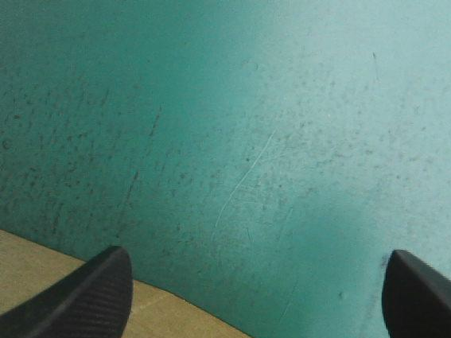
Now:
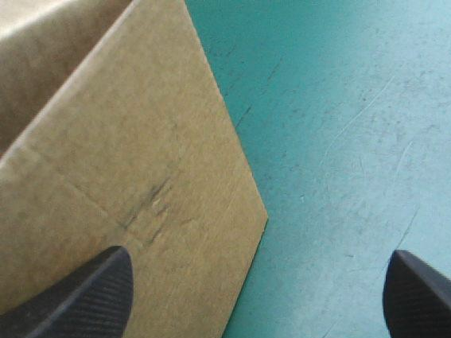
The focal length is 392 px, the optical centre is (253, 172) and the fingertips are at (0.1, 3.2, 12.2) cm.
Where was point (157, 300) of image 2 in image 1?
out of view
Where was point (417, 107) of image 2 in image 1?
[297, 168]
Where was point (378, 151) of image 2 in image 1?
[263, 220]
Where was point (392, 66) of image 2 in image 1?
[273, 116]
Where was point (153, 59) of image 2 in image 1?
out of view
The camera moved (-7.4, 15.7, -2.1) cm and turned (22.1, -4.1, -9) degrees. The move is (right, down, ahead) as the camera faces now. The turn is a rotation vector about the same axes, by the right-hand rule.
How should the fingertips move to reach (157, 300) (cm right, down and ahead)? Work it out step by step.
In image 1: out of view, so can't triangulate
Estimated depth ~ 15.2 cm
Right of the camera = (x - centre x) * depth / focal length = (157 - 253) * 15.2 / 392 = -3.7 cm
Down from the camera = (y - centre y) * depth / focal length = (300 - 172) * 15.2 / 392 = 5.0 cm
From the fingertips = (right, down, depth) - fingertips = (-3.7, 5.0, 15.2) - (0.1, 3.2, 12.2) = (-3.8, 1.8, 3.0) cm
Between the fingers? no
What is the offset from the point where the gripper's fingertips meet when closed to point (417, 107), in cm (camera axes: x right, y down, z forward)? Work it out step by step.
In image 1: (297, 168)
Lens distortion: small
Corrected for the turn = (297, 168) rotated by (-22.1, 4.1, 9) degrees = (318, 337)
Disparity in y = 337 - 107 = 230 px
Pixels from centre = 337 - 172 = 165 px
Depth = (focal length * move down - pixels from centre * move ahead) / disparity = (392 * 15.7 - 165 * (-2.1)) / 230 = (6154.4 - (-346.5)) / 230 = 6500.9 / 230 = 28.3 cm
Right of the camera ~ 11.7 cm
Down from the camera ~ -4.6 cm
From the fingertips = (right, down, depth) - fingertips = (11.7, -4.6, 28.3) - (0.1, 3.2, 12.2) = (11.6, -7.8, 16.1) cm
Between the fingers? no
